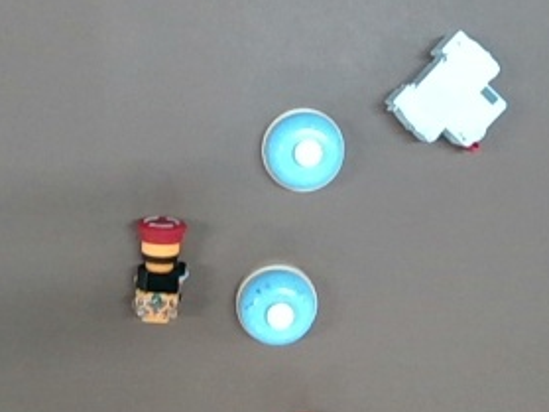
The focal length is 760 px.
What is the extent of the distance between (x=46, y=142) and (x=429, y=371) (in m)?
0.360

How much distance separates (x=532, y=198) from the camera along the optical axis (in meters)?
0.617

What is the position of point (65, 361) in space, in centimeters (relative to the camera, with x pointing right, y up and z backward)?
(-16.7, -12.4, -61.2)

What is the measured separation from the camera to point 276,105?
59.5 centimetres

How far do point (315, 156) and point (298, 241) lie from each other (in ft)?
0.270

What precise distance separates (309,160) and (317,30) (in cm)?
10.6

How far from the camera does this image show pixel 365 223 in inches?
24.13

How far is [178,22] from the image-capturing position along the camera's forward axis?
0.581 metres

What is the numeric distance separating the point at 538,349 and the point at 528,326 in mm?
22

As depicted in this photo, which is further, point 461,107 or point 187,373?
point 187,373

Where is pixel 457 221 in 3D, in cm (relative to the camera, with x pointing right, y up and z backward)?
(14.8, -1.2, -61.7)

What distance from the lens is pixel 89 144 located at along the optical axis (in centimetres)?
59.0

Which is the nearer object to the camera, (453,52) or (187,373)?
(453,52)

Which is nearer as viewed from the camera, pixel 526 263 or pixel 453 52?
pixel 453 52

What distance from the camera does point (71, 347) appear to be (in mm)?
611

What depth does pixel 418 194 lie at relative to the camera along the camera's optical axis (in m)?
0.612

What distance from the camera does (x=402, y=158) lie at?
60.7cm

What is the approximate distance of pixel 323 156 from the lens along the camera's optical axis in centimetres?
56.4

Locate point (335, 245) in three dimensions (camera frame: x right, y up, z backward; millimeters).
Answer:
(49, -31, -614)

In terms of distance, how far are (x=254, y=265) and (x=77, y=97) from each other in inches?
7.50

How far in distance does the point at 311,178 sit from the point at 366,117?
0.074m
